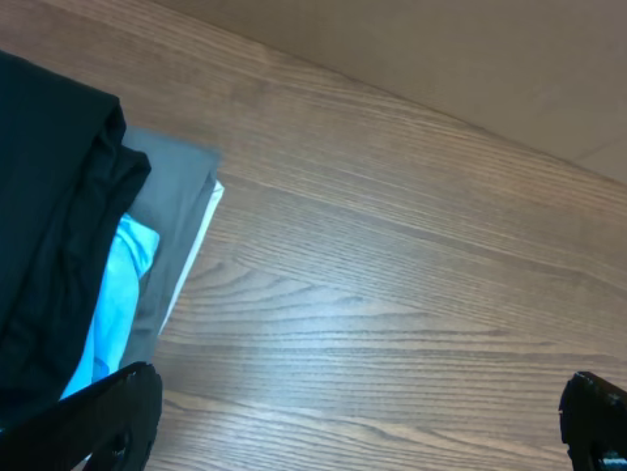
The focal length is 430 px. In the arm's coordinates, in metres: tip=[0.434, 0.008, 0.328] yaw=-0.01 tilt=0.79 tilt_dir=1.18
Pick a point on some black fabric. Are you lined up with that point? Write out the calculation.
Black fabric: at (45, 178)
Where the gripper would land, going straight down: (236, 359)
Offset right in the picture ≈ -0.124 m
Offset up in the picture ≈ 0.099 m
Picture right, in the arm's axes = (cos(yaw), sin(yaw)) = (cos(-0.01), sin(-0.01)) = (1.000, -0.010)
Picture up, in the arm's axes = (-sin(yaw), cos(yaw)) = (0.010, 1.000)
Move = offset right × picture right + offset up × picture up = -0.124 × (1.000, -0.010) + 0.099 × (0.010, 1.000) = (-0.123, 0.100) m
Goal = tip + move = (0.434, 0.008) + (-0.123, 0.100) = (0.311, 0.108) m
Length of the move = √((-0.123)² + 0.100²) = 0.159 m
Lined up (within 0.02 m)? 0.159 ≥ 0.02, so no
